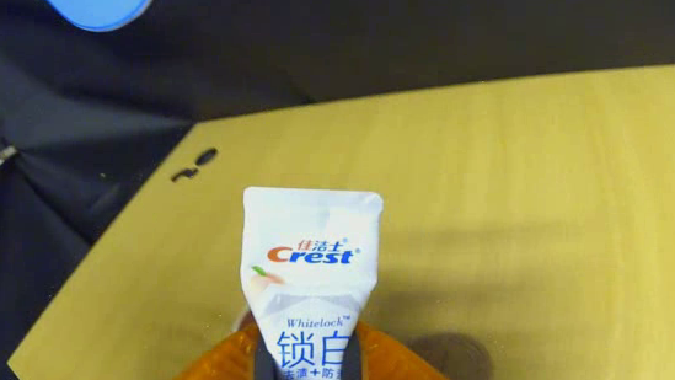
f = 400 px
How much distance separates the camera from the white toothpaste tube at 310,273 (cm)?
12.7 centimeters
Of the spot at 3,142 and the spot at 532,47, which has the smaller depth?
the spot at 532,47
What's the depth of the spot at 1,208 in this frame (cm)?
75.7 centimeters
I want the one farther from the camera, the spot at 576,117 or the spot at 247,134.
the spot at 247,134
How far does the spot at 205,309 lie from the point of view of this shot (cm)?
47.4 centimeters
